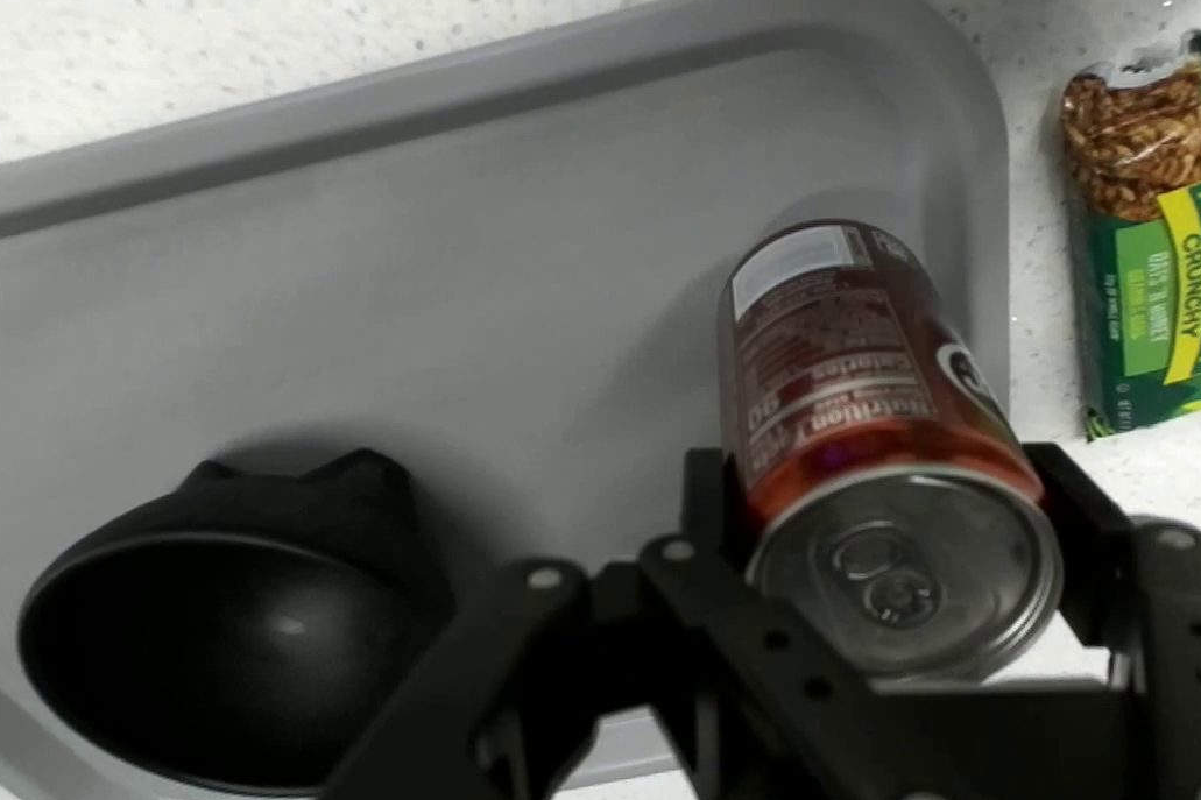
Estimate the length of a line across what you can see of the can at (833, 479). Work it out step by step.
True size ≈ 5.0 cm
Opposite edges: (748, 526), (992, 395)
Size in pixels = √((992 - 748)² + (526 - 395)²) = 277 px
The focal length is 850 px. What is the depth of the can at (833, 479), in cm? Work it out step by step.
Depth = focal length · true size / size in pixels = 850 · 5.0 / 277 = 15.3 cm
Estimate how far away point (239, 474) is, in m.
0.28
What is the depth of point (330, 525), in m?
0.23
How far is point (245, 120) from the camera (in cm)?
20.6
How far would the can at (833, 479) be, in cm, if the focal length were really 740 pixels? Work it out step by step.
Depth = focal length · true size / size in pixels = 740 · 5.0 / 277 = 13.4 cm
